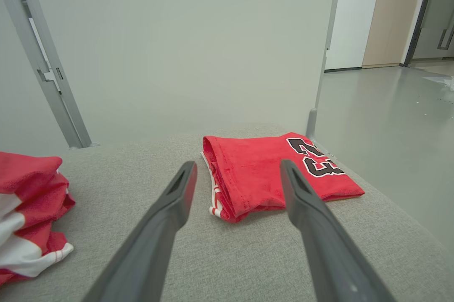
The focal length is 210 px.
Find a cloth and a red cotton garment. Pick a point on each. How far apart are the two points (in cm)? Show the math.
Cloth: at (17, 186), depth ≈ 19.3 cm
Red cotton garment: at (242, 160), depth ≈ 30.2 cm
Difference across the image ≈ 22.6 cm
Depth difference = 30.2 − 19.3 = 10.9 cm
Total distance = √(difference across the image² + depth difference²) = √(22.6² + 10.9²) = 25.1 cm
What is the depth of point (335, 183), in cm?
29.8
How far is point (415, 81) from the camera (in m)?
2.69
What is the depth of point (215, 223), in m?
0.25
